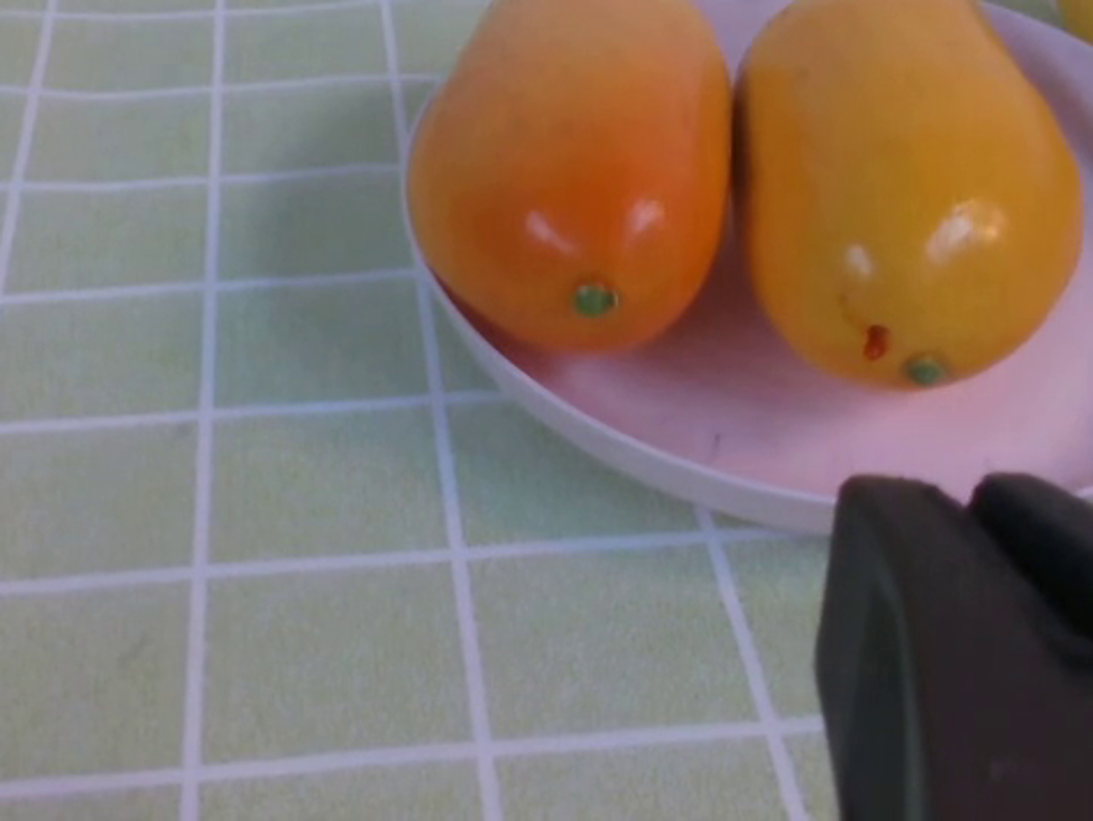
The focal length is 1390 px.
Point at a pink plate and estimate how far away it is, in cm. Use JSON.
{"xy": [709, 411], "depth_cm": 28.5}
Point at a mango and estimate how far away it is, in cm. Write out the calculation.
Pixel: (909, 215)
Edges: (749, 278), (1035, 87)
Size in pixels = sqrt((1035 - 749)^2 + (278 - 87)^2) = 344 px
Physical size ≈ 6.7 cm
Distance = focal length * physical size / size in pixels = 1390 * 6.7 / 344 = 27.1 cm
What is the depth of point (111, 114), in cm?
37.1
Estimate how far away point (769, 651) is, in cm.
24.6
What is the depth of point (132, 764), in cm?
23.3
